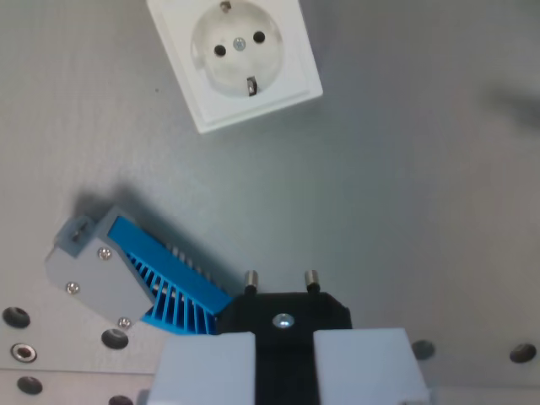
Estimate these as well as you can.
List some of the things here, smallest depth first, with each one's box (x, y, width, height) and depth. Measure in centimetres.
white power socket: [148, 0, 174, 133], 23.8 cm
blue and gray connector: [46, 208, 185, 126], 28.1 cm

